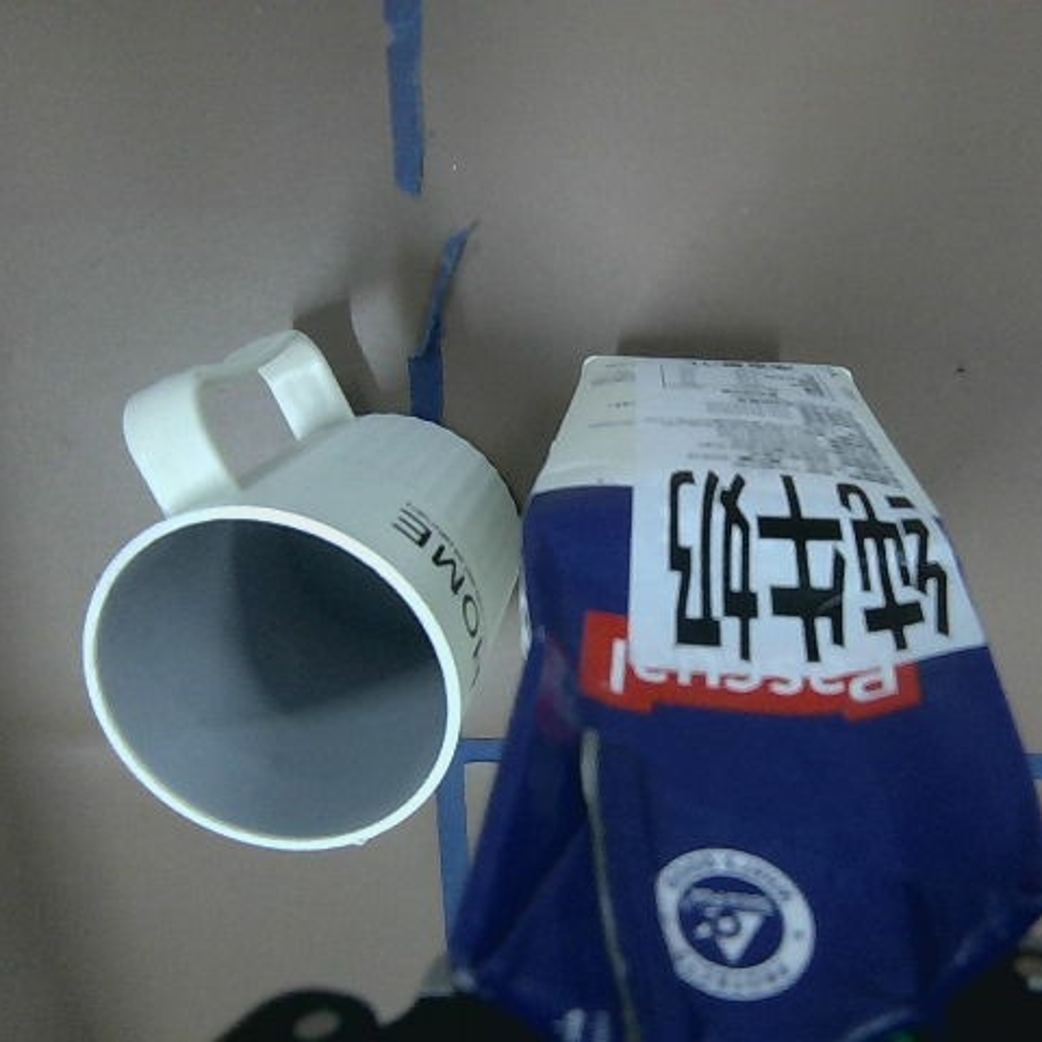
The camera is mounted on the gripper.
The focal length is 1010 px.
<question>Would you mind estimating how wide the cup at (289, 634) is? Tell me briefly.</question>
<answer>Maybe 7.6 centimetres.</answer>
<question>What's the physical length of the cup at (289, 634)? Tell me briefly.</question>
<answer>It comes to about 11.4 centimetres.</answer>
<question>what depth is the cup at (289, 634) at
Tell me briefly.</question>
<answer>Maybe 28.5 centimetres.</answer>
